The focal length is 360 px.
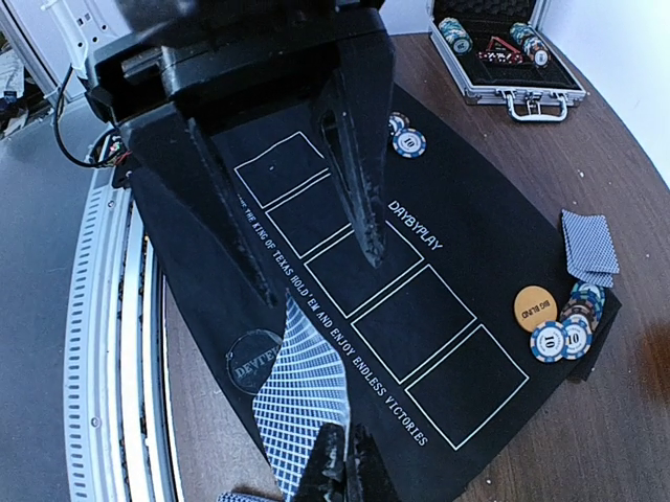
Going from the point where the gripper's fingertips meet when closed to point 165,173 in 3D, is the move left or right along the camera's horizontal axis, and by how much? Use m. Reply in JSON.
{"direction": "left", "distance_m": 0.053}

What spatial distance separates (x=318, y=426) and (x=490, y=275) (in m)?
0.276

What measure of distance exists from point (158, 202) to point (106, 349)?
18.1cm

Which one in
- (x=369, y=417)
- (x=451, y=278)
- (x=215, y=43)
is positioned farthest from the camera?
(x=451, y=278)

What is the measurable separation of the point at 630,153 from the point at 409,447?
0.515m

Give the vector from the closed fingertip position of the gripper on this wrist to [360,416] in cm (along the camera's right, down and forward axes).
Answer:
(1.6, 8.8, 18.6)

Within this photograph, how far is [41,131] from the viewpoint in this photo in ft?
1.699

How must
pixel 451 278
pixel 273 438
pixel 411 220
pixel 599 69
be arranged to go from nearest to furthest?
1. pixel 273 438
2. pixel 451 278
3. pixel 411 220
4. pixel 599 69

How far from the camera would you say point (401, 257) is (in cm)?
34.5

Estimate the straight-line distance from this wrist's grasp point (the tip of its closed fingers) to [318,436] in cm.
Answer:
1.4

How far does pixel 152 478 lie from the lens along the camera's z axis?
0.844 feet

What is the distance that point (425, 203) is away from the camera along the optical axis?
0.372m

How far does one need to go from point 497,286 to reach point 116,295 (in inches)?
16.07

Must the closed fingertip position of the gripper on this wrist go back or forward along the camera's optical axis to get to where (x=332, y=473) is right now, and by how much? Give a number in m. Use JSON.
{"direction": "back", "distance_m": 0.025}

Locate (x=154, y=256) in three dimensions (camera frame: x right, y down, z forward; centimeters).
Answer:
(-21.2, 1.0, 37.0)

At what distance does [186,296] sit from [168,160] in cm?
27.1

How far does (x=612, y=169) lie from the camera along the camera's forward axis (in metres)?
0.389

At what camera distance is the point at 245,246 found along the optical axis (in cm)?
11.5

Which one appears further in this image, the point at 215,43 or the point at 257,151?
the point at 257,151

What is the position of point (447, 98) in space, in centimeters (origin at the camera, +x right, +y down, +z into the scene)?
(15.1, -21.0, 45.6)

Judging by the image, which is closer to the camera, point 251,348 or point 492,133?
point 251,348

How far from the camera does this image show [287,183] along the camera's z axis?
1.301ft

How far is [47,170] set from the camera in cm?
45.7

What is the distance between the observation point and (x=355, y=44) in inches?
3.79

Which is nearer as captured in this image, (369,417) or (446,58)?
(369,417)

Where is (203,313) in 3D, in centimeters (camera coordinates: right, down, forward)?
(-13.3, 6.3, 32.6)

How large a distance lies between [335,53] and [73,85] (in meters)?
0.751
